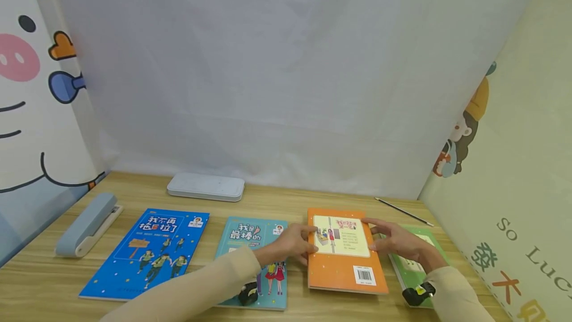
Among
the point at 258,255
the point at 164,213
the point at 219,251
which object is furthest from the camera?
the point at 164,213

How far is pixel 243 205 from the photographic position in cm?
63.7

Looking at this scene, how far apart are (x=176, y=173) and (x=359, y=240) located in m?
0.545

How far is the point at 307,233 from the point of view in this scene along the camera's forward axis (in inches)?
21.51

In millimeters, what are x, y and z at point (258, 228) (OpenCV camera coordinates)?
(-78, 183, 566)

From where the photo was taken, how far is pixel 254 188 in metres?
0.721

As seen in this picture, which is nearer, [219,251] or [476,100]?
[219,251]

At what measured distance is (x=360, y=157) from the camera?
28.05 inches

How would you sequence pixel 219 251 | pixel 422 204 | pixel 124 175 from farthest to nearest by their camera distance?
pixel 422 204 > pixel 124 175 > pixel 219 251

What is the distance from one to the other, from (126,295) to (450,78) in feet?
2.898

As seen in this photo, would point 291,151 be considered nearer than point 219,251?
No

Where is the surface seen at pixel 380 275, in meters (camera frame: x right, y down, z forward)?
(0.185, 0.257, 0.466)

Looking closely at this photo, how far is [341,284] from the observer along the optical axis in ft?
1.464

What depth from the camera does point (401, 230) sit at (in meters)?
0.510

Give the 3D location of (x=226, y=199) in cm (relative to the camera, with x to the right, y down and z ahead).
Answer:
(-18.0, 11.9, 64.9)

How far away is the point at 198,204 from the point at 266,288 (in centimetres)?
30.4

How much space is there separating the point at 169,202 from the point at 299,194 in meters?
0.368

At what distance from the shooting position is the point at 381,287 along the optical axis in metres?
0.447

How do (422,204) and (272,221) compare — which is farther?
(422,204)

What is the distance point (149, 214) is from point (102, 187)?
21.2 cm

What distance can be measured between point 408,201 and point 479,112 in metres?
0.358

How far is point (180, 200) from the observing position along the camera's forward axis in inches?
24.45

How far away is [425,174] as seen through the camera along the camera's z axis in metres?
0.746
